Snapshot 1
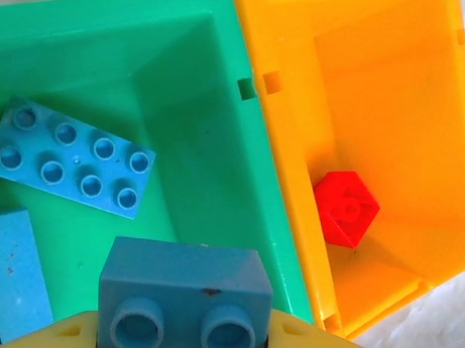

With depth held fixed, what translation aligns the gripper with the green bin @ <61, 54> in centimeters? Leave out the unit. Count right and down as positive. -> [-3.6, -5.5]
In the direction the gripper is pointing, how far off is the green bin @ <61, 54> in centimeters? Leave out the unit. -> 5.9
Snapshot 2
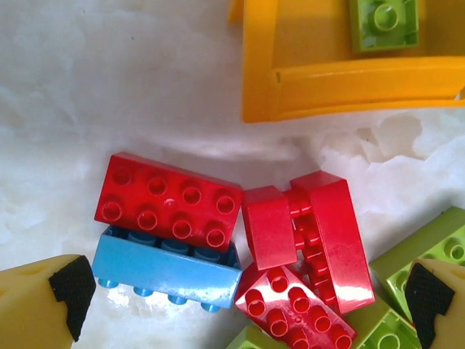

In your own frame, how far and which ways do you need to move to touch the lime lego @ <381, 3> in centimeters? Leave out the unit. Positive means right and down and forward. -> [6.8, -7.1, 11.0]
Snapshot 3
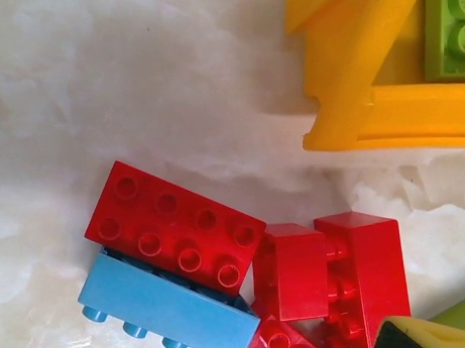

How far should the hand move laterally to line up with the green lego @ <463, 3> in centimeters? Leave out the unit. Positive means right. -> 12.0
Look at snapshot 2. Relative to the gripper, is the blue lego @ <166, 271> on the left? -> Yes.
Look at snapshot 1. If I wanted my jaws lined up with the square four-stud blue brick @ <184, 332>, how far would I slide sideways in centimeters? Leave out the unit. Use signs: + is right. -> 0.1
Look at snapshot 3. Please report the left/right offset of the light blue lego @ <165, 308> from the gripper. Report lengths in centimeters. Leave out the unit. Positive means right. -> -0.4
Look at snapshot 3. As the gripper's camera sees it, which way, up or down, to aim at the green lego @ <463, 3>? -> up
